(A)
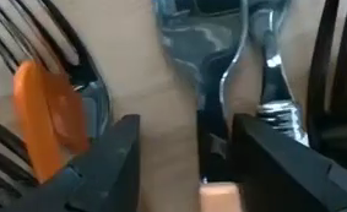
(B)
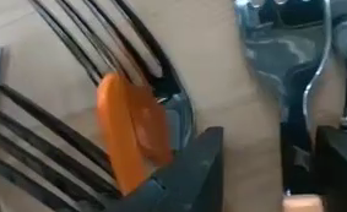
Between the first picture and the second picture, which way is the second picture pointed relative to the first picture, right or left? left
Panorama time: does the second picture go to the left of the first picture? yes
